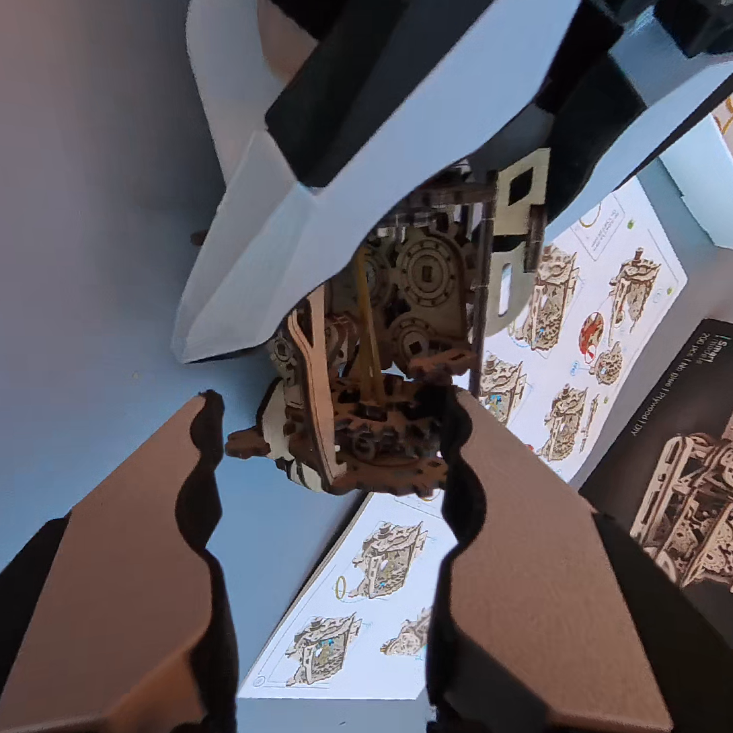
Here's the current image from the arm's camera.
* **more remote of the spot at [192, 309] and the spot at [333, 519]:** spot at [333, 519]
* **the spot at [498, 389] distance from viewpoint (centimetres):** 25.8
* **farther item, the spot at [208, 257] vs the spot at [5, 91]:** spot at [5, 91]
